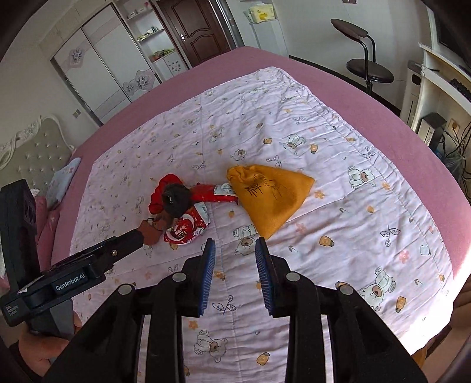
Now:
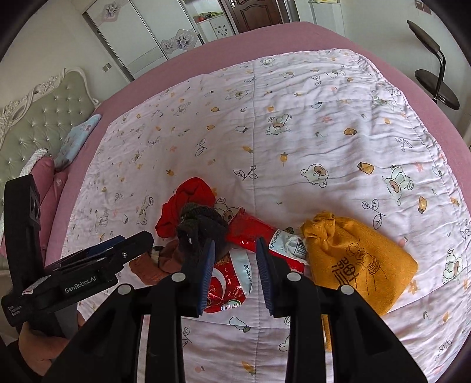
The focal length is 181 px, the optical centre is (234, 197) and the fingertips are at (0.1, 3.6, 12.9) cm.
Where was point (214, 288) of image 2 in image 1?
[187, 225]
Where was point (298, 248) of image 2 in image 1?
[229, 189]
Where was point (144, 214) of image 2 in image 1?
[138, 208]
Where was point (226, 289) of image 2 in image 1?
[194, 223]
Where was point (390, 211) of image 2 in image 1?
[286, 158]
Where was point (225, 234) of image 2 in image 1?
[191, 195]
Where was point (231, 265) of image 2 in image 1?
[195, 209]
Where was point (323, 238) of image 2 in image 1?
[237, 176]
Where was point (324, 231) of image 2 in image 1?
[236, 171]
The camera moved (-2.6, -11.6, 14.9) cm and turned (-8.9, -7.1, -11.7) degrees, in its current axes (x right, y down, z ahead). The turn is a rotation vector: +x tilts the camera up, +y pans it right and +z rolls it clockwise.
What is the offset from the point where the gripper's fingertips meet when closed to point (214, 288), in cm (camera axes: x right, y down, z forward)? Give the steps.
In image 1: (187, 225)
Lens distortion: too large to triangulate
Depth ≈ 18.2 cm
Right of the camera ≈ -2.3 cm
Down from the camera ≈ 10.0 cm
From the fingertips = (right, down, depth) - fingertips = (-2.3, 10.0, 18.2) - (0.1, 3.6, 12.9) = (-2.4, 6.4, 5.3) cm
Is that point where the fingertips would close? no
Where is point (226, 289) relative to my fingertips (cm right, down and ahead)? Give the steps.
In image 1: (194, 223)
Lens distortion: too large to triangulate
Depth ≈ 18.0 cm
Right of the camera ≈ -0.9 cm
Down from the camera ≈ 10.0 cm
From the fingertips = (right, down, depth) - fingertips = (-0.9, 10.0, 18.0) - (0.1, 3.6, 12.9) = (-1.0, 6.4, 5.1) cm
Is that point where the fingertips would close? no
